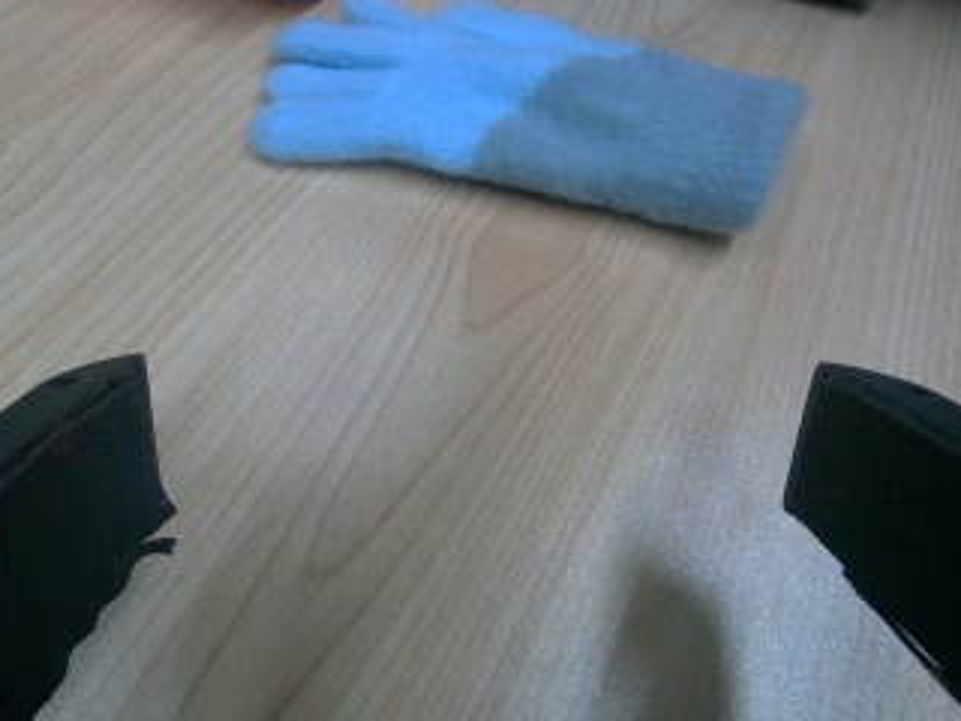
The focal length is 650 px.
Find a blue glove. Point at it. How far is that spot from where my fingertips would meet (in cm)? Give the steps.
Where the fingertips would meet: at (470, 398), depth ≈ 11.2 cm
Blue glove: at (469, 91), depth ≈ 16.0 cm
Forward = object depth − fingertip depth = 16.0 − 11.2 = 4.8 cm
Right of the fingertips ≈ 0.5 cm
Down from the fingertips ≈ -7.3 cm
Total distance = √(forward² + right² + down²) = √(4.8² + 0.5² + (-7.3)²) = 8.8 cm
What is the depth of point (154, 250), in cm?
14.7
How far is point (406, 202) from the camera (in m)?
0.16
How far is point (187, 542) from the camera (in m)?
0.11
